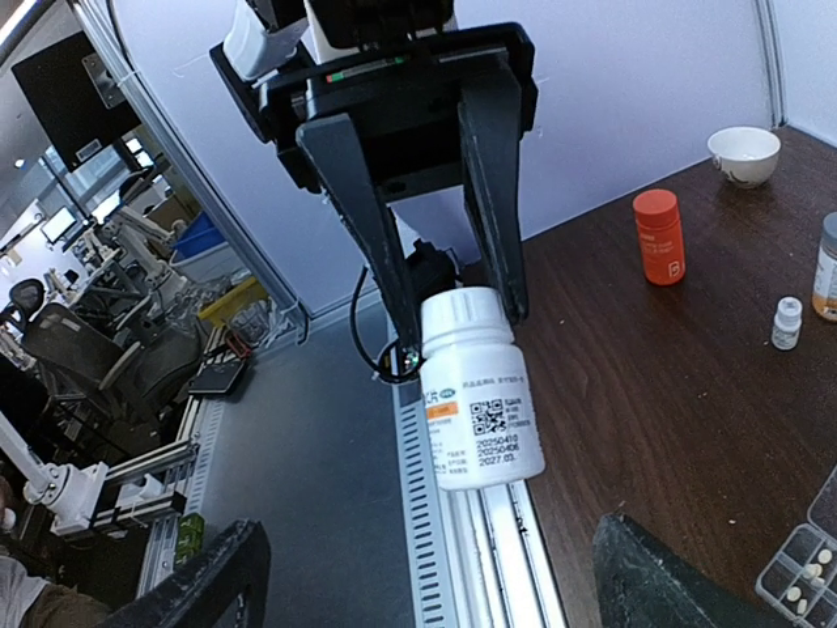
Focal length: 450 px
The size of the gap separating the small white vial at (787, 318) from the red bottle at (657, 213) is 14 cm.
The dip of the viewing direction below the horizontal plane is 35 deg.
